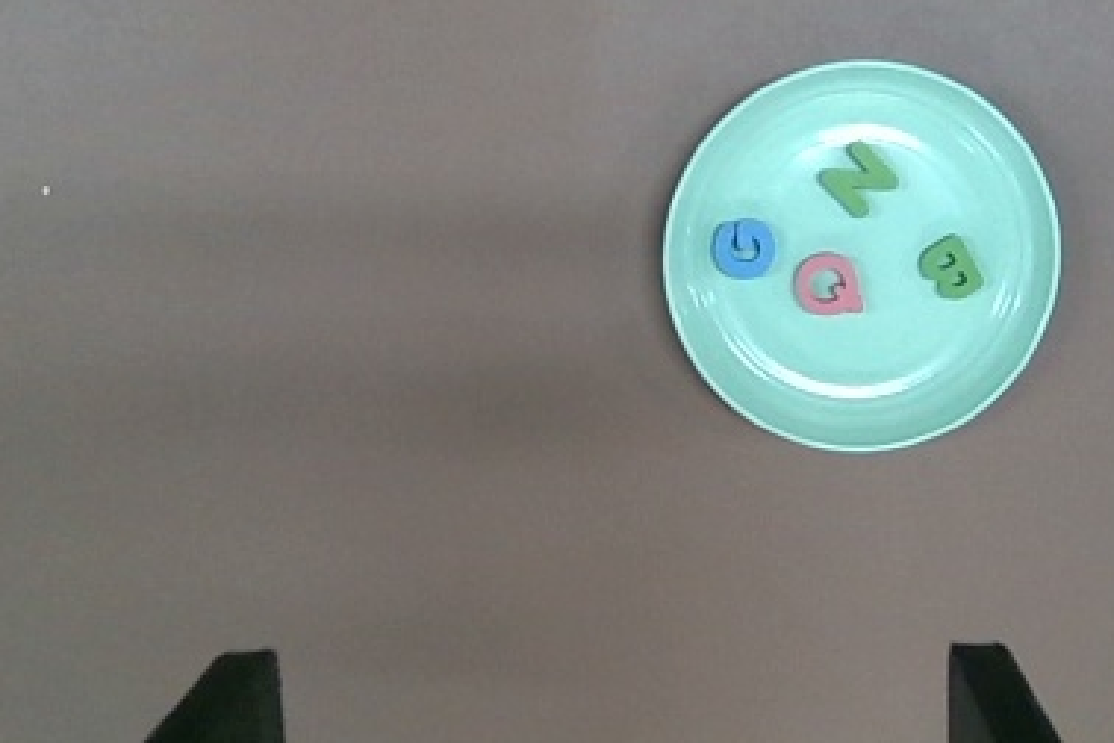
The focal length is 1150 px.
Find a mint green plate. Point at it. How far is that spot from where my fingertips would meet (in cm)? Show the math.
Where the fingertips would meet: pixel (615, 667), depth ≈ 16.4 cm
Mint green plate: pixel (864, 249), depth ≈ 59.2 cm
Forward = object depth − fingertip depth = 59.2 − 16.4 = 42.8 cm
Right of the fingertips ≈ 10.1 cm
Down from the fingertips ≈ -6.1 cm
Straight-line distance = √(forward² + right² + down²) = √(42.8² + 10.1² + (-6.1)²) = 44.4 cm
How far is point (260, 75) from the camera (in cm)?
59.1
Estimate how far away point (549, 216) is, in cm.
59.7
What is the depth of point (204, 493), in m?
0.623
